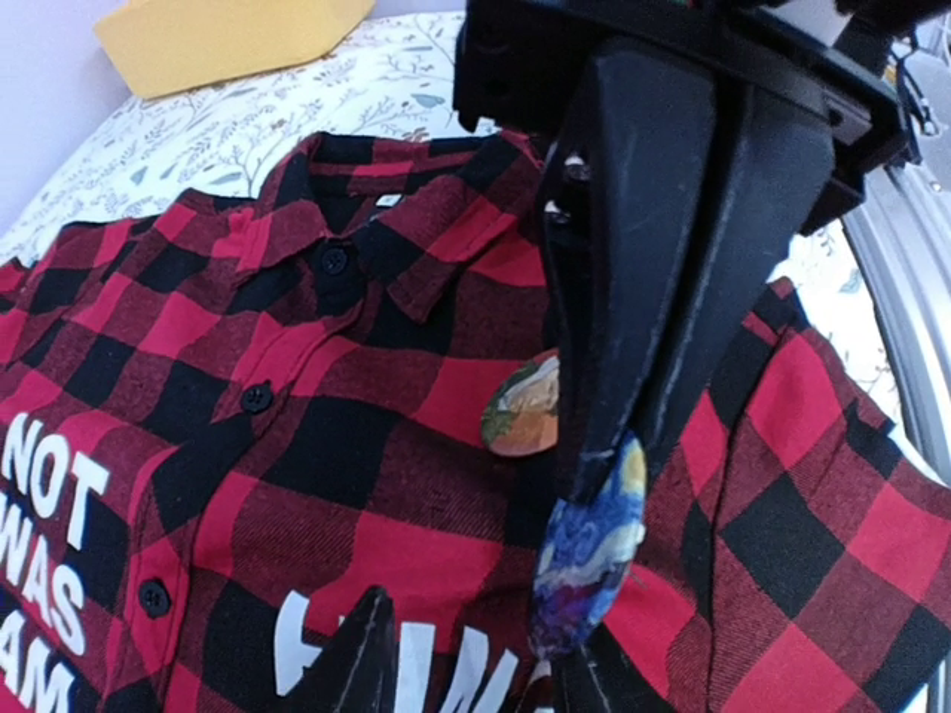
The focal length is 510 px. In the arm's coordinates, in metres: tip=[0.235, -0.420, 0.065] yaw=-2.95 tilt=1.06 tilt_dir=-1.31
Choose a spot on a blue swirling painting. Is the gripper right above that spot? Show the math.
Blue swirling painting: pixel (595, 554)
Where the gripper would land: (483, 613)
Gap right in the picture: about 0.022 m
Gap up in the picture: about 0.004 m
Picture right, in the arm's axes = (cos(yaw), sin(yaw)) = (cos(-2.95), sin(-2.95)) = (-0.982, -0.190)
Picture up, in the arm's axes = (-sin(yaw), cos(yaw)) = (0.190, -0.982)
Move = gap right * picture right + gap up * picture up = 0.022 * (-0.982, -0.190) + 0.004 * (0.190, -0.982) = (-0.021, -0.008) m
Target = tip + move = (0.235, -0.420) + (-0.021, -0.008) = (0.214, -0.428) m
Distance to move = sqrt((-0.021)^2 + (-0.008)^2) = 0.022 m
Lined up (within 0.02 m)? 0.022 >= 0.02, so no
